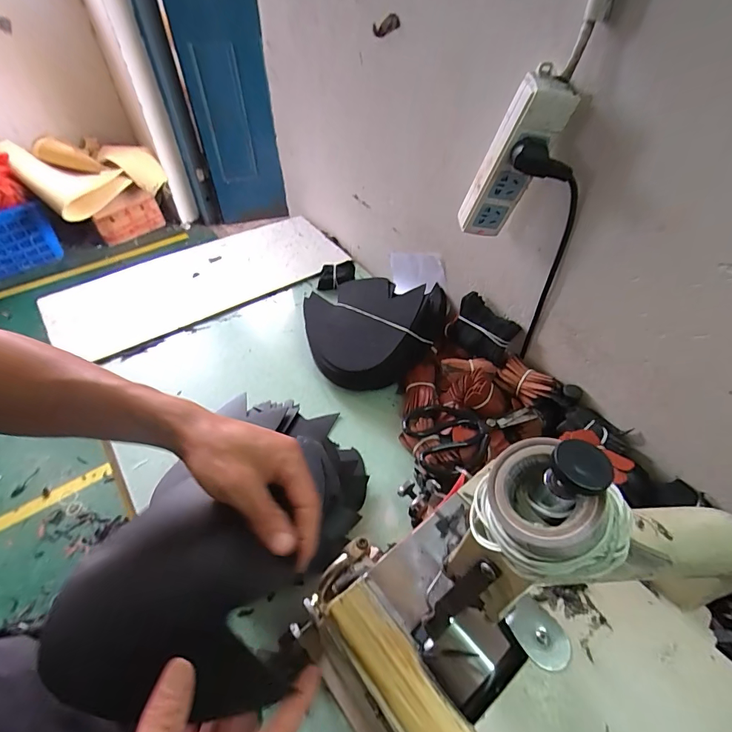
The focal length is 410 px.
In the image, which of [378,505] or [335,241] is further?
[335,241]

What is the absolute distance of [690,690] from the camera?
0.953 ft

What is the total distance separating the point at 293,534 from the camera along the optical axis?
29.2cm

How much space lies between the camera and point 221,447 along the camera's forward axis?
0.976 feet

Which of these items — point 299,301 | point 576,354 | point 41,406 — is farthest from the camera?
point 299,301

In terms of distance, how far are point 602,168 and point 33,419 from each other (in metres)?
0.545

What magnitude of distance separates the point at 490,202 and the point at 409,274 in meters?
0.300

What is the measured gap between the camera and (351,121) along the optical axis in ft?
2.516

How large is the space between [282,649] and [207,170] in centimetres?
211.1

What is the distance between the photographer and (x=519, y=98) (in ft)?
1.248

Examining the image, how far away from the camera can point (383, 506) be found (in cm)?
51.9

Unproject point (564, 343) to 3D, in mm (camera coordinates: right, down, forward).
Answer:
(262, -30, 541)

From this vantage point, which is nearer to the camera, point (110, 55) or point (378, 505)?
point (378, 505)

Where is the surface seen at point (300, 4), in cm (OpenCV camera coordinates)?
(-10.5, -57.6, 65.5)

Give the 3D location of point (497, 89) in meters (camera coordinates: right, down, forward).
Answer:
(0.187, -0.395, 0.585)

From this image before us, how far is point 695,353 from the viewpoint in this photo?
0.411 meters

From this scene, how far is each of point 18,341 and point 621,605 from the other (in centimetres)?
51.7

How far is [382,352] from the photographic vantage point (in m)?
0.608

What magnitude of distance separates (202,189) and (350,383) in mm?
1827

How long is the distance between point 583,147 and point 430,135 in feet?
1.147

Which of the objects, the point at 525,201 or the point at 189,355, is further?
the point at 189,355

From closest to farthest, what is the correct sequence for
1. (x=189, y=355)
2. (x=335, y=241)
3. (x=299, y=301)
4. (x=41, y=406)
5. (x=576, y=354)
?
(x=41, y=406) → (x=576, y=354) → (x=189, y=355) → (x=299, y=301) → (x=335, y=241)

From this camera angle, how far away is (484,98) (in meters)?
0.613
